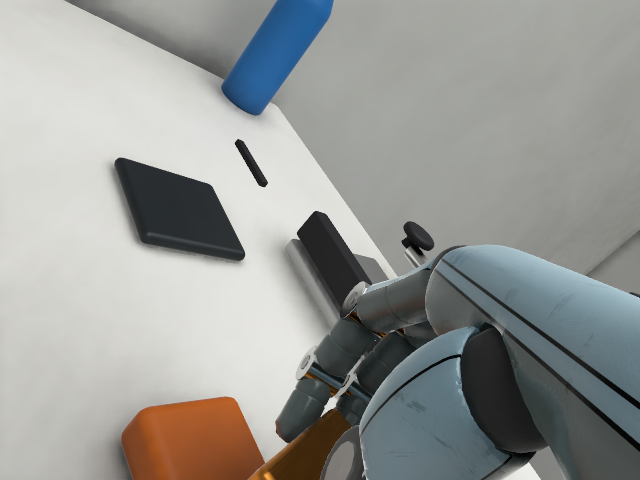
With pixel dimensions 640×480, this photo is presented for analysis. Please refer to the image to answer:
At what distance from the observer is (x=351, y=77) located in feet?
2.708

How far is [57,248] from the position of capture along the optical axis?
28.4 centimetres

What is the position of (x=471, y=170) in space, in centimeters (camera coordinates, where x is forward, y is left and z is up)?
(116.8, -33.6, 15.4)

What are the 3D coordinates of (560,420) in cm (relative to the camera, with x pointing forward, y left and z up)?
(7.7, -3.5, -2.6)

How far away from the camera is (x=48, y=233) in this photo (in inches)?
11.32

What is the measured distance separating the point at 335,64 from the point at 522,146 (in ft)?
1.941

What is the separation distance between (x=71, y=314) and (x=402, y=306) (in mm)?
172

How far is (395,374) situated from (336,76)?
0.749m

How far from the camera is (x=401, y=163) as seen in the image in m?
1.038

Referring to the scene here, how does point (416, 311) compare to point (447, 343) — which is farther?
point (416, 311)

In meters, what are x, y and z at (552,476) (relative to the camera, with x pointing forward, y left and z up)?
(2.019, -0.891, -0.907)

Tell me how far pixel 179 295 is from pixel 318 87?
0.566 metres

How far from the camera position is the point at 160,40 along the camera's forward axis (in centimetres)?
64.8

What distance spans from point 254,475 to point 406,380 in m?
0.071

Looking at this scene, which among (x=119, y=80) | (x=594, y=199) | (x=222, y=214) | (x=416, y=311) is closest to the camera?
(x=416, y=311)

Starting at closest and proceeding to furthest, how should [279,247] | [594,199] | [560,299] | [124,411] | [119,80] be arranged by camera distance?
[560,299]
[124,411]
[279,247]
[119,80]
[594,199]

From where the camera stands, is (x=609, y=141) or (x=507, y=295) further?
(x=609, y=141)

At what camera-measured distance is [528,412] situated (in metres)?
0.096

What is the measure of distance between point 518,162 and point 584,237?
706mm

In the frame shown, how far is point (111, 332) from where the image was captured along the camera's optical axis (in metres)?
0.265

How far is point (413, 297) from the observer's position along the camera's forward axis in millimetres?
166

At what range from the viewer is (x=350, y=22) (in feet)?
2.468
